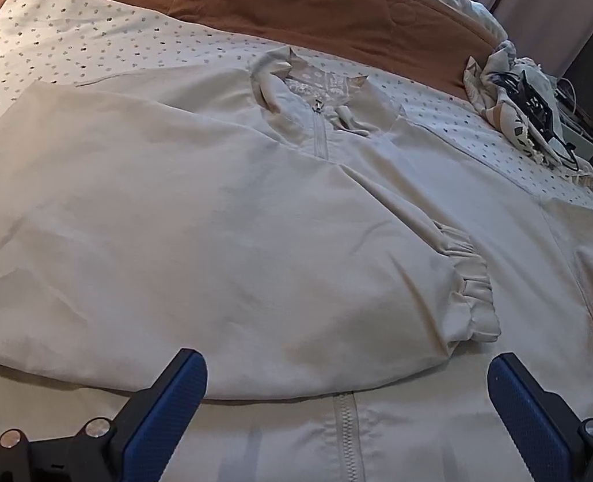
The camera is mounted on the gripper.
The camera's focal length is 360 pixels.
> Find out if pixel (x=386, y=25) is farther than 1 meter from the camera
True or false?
false
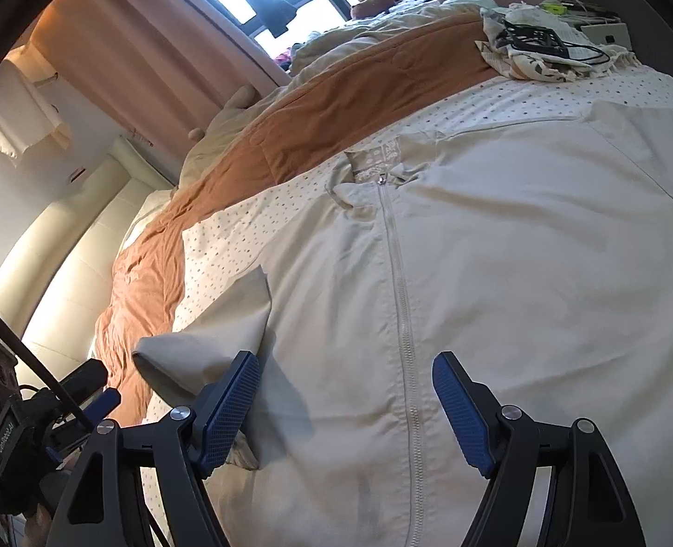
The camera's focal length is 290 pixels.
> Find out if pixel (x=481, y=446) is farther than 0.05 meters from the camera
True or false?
true
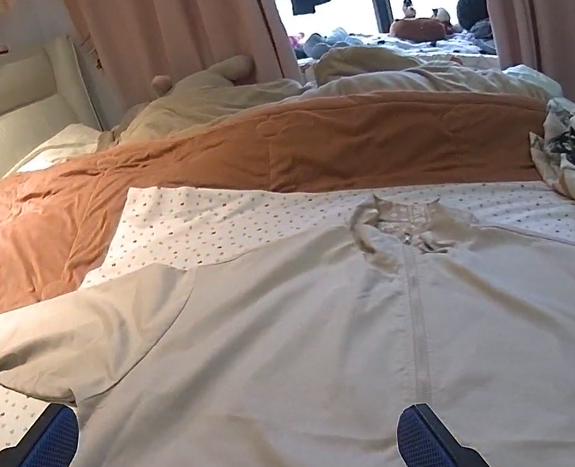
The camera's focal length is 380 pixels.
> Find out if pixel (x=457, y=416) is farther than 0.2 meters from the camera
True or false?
true
